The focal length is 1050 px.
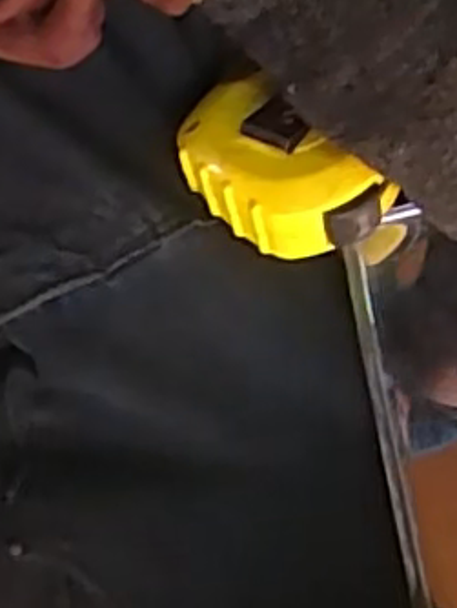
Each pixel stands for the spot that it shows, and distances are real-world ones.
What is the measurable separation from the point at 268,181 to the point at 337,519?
112mm

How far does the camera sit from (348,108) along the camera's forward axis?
0.974 feet

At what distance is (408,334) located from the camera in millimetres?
358

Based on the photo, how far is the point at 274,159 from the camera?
32.6 centimetres

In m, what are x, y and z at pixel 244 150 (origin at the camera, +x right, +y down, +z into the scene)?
(0.005, -0.048, 0.330)

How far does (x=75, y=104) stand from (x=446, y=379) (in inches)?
6.02

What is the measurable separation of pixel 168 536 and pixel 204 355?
0.060 m

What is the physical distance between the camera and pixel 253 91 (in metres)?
0.343

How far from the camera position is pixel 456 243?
0.348m

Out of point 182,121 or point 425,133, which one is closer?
point 425,133

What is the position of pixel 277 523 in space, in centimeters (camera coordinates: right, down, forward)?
(1.6, 7.2, 34.7)

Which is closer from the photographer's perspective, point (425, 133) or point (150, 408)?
point (425, 133)

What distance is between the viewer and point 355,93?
0.295m

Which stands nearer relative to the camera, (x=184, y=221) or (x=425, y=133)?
(x=425, y=133)

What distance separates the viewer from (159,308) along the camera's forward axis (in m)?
0.353

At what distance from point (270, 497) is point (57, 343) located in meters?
0.088

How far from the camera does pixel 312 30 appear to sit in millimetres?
295

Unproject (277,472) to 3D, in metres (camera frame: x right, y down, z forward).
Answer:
(0.017, 0.056, 0.352)

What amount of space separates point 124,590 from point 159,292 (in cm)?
9.7

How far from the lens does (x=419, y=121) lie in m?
0.294
